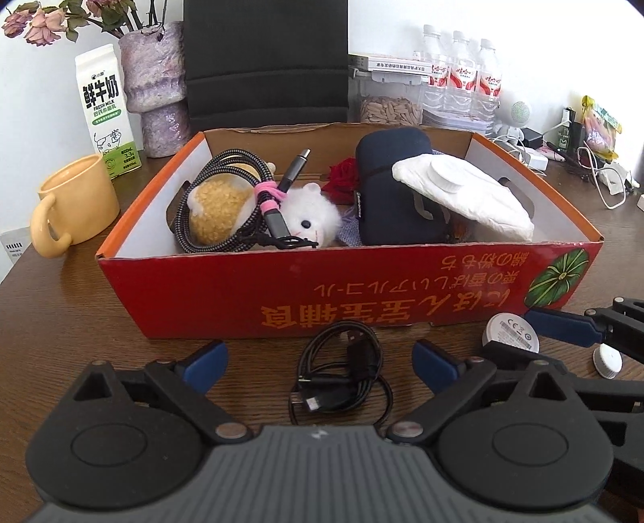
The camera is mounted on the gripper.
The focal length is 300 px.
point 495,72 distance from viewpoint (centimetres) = 41.4
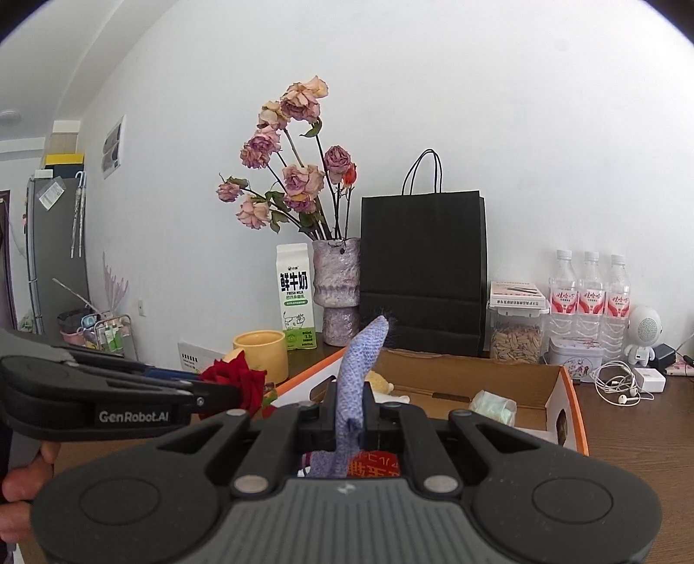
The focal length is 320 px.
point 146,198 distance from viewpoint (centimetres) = 126.8
